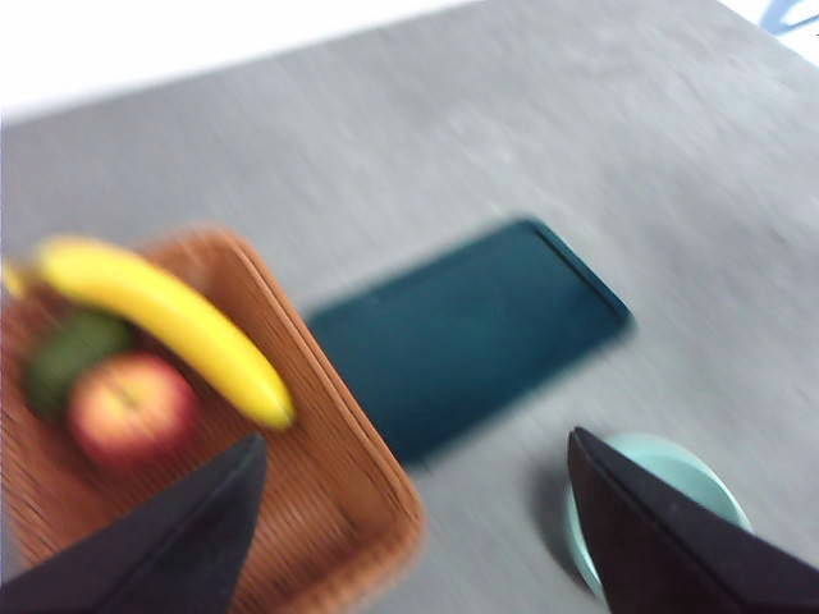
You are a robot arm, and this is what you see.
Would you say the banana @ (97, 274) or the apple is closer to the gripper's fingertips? The apple
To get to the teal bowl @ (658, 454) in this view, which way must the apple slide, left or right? Right
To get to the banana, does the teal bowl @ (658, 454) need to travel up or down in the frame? Up
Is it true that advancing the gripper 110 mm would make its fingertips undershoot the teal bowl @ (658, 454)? Yes
